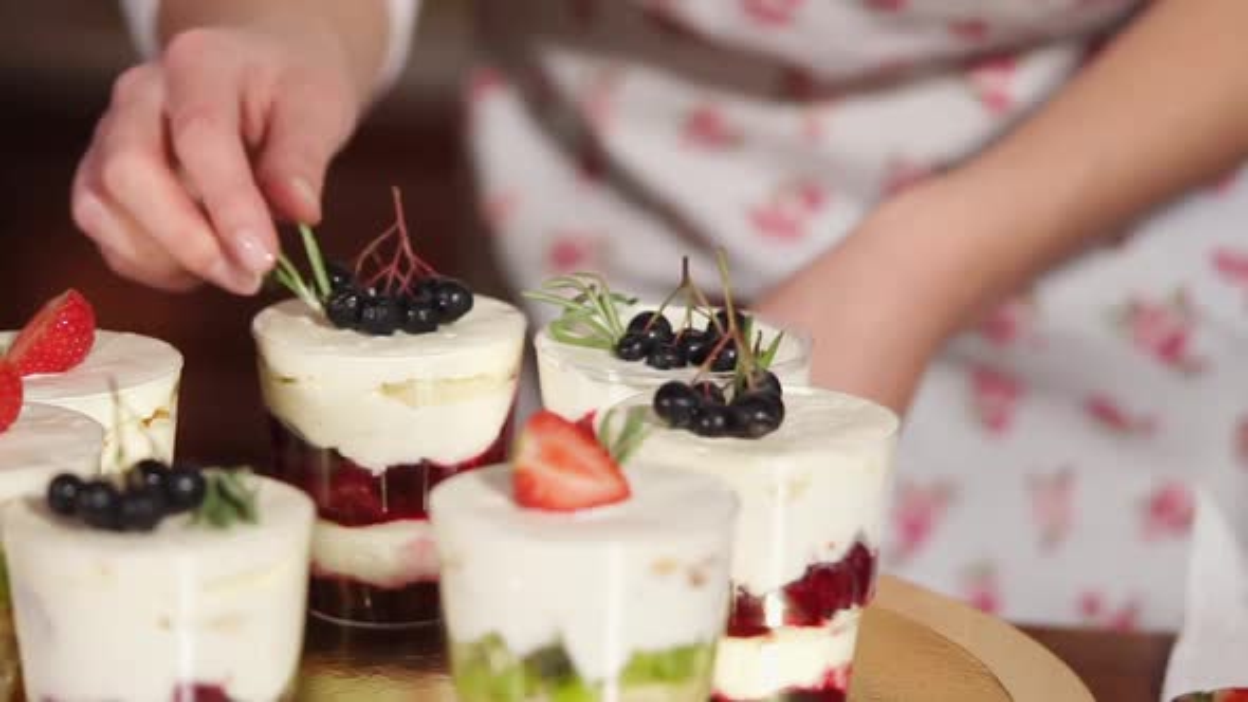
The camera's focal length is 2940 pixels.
End to end, the layered parfait dessert at <383, 415> spans about 0.107 m.
Width-wise, the layered parfait dessert at <383, 415> comes in at 0.063 m.
The red strawberry at <563, 468> has a width of 0.027 m.
To grasp the rosemary sprig at <584, 309>, the gripper must open about 0.020 m.
The distance separating the layered parfait dessert at <383, 415> and the rosemary sprig at <584, 309> is roughly 0.061 m.
